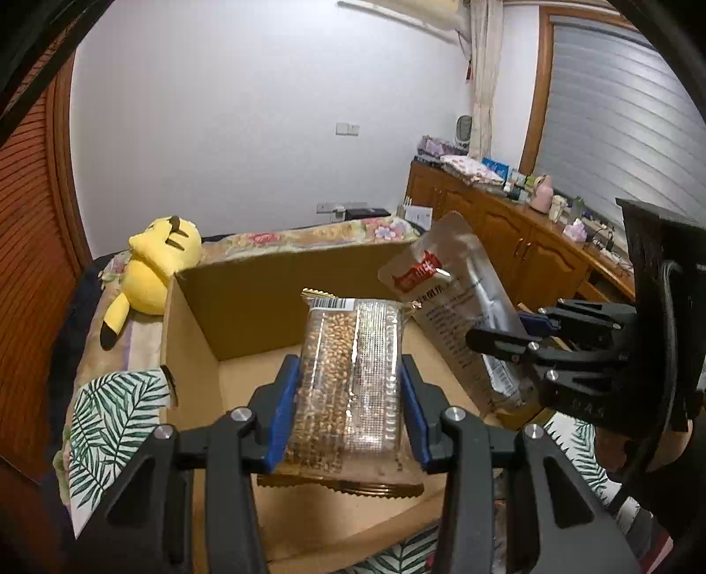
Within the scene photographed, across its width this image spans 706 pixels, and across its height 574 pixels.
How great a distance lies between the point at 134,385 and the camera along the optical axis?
0.226 m

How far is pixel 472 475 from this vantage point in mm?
50

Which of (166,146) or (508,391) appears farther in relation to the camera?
(166,146)

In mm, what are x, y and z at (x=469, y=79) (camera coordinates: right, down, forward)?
(1006, -1807, 1585)

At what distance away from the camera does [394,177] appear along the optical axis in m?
2.071

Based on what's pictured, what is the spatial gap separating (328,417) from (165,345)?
0.405ft

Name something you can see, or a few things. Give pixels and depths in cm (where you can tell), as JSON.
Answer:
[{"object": "open cardboard box", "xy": [248, 305], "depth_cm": 25.9}, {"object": "palm-leaf cloth", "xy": [110, 419]}, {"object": "yellow plush toy", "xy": [150, 270], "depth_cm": 57.9}]

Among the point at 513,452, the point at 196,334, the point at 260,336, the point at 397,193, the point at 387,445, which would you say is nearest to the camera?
the point at 513,452

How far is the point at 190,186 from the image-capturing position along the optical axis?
57.57 inches

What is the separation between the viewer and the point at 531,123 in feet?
4.211

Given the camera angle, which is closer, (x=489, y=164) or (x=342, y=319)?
(x=342, y=319)

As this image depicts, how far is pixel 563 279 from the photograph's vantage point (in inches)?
41.57

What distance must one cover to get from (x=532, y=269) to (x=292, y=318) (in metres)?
1.419

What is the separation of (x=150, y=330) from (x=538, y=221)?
1747 mm

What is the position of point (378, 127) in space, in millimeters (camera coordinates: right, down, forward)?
(210, -1236, 1751)

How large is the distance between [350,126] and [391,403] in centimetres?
199.6

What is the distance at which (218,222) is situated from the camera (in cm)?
171.2

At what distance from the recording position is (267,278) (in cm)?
25.3
